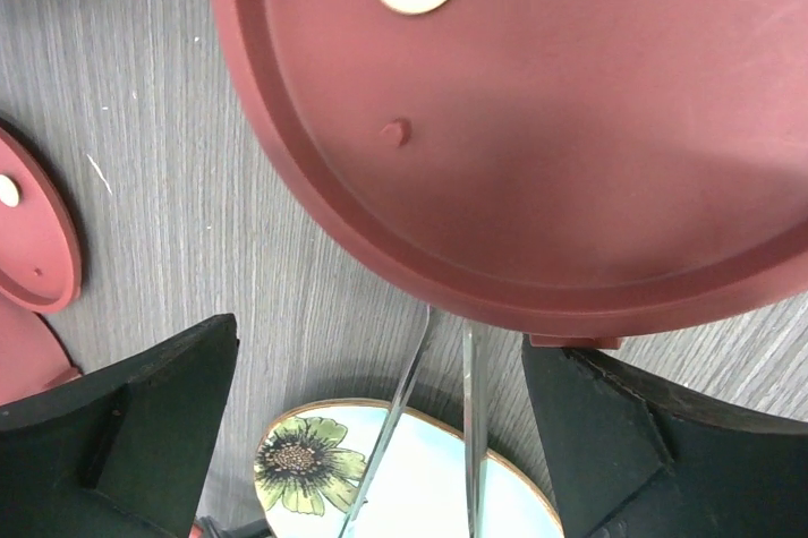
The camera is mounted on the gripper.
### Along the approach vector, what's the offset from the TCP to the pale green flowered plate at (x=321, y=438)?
I'd say 0.028 m.

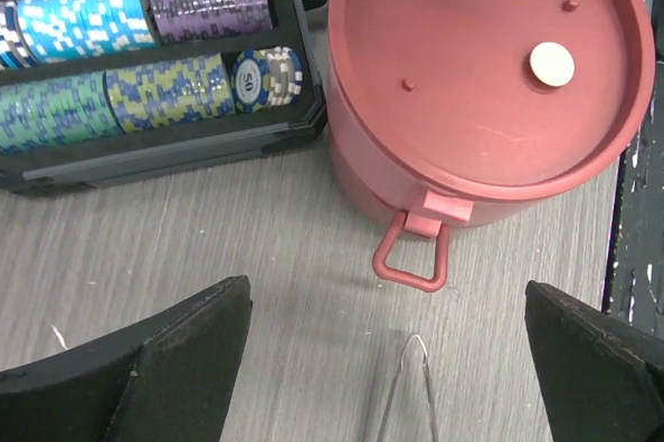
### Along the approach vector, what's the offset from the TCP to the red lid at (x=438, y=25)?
I'd say 0.122 m.

